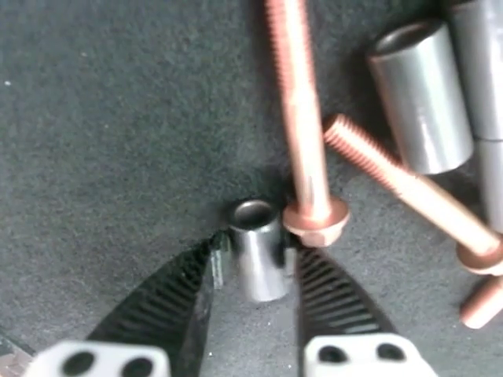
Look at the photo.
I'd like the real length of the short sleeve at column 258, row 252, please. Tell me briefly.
About 3.7 cm, I think.
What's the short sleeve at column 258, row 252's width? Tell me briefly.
Approximately 2.0 cm.
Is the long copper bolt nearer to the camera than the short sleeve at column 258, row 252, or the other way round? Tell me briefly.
The long copper bolt, I think.
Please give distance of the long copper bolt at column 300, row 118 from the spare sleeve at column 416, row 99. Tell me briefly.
Roughly 2.9 cm in a straight line.
